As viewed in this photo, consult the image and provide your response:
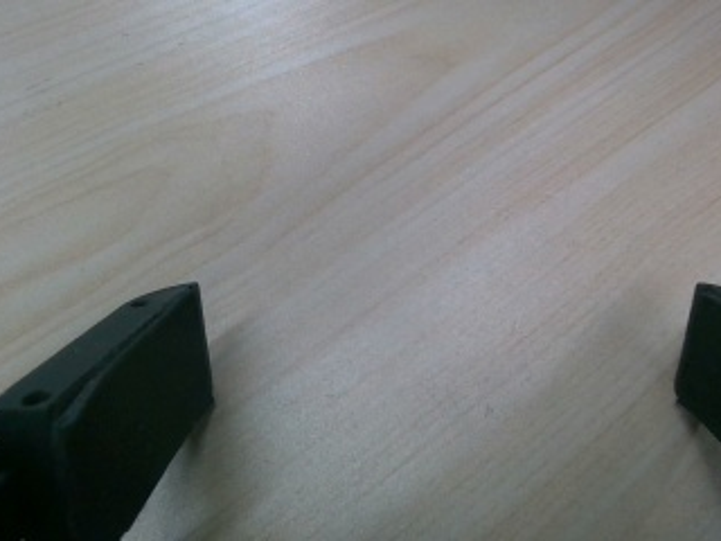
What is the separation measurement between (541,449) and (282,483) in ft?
0.17

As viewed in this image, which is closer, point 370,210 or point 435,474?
point 435,474

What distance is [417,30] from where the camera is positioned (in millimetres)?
150

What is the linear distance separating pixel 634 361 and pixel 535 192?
47 millimetres

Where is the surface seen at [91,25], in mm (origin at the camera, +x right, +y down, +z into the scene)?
(-85, -77, 159)

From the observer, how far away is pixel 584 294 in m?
0.11

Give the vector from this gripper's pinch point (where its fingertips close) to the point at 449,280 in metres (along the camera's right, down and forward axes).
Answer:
(0.004, -0.005, 0.000)

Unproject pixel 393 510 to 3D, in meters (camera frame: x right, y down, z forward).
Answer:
(0.006, 0.045, 0.092)

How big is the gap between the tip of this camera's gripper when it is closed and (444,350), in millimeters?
12

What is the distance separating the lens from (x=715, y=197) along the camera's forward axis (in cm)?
11.7

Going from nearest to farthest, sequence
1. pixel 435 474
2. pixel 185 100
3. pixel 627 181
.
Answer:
pixel 435 474
pixel 627 181
pixel 185 100

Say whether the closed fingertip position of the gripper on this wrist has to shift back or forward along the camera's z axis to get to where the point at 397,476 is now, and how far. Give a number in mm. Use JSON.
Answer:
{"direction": "back", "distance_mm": 18}

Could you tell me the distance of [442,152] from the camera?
12.9cm

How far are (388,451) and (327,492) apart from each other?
14 mm

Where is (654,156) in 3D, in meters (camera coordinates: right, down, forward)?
(0.078, -0.030, 0.124)

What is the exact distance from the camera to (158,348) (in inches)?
2.94

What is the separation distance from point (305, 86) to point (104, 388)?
106 millimetres

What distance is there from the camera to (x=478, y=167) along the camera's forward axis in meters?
0.13

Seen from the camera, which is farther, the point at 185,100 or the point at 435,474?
the point at 185,100

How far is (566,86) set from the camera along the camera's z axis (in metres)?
0.14

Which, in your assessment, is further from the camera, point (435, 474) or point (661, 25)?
point (661, 25)

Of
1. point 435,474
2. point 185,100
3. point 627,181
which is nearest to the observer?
point 435,474

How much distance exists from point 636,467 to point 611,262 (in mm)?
45

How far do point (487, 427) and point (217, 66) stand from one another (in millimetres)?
125

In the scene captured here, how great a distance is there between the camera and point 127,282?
11.7cm

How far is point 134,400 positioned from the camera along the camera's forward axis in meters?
0.07

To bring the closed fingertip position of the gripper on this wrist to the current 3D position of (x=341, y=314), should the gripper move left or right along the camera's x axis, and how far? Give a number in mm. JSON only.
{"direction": "left", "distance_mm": 21}
